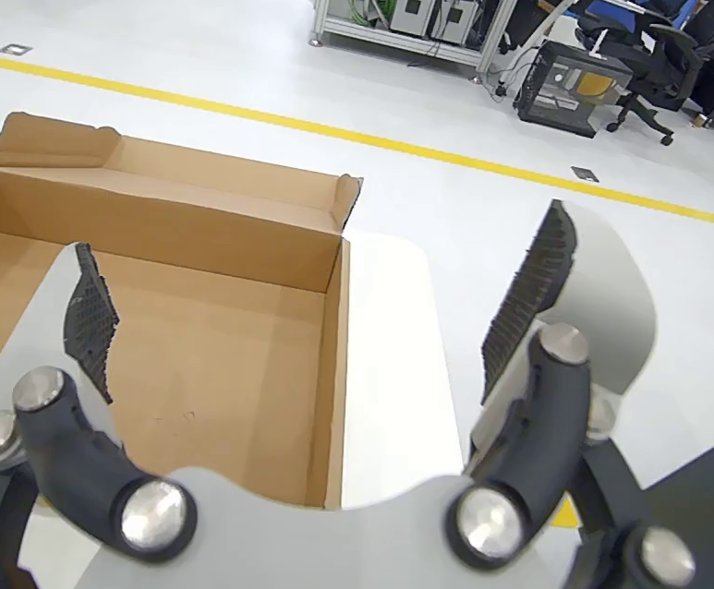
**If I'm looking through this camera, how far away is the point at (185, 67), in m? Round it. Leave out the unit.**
2.13

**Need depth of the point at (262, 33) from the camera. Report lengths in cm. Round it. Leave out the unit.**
263

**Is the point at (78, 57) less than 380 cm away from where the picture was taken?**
yep

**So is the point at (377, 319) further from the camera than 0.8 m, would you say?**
nope

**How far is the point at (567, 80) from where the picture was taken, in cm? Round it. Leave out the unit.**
257

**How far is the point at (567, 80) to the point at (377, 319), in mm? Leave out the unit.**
2822

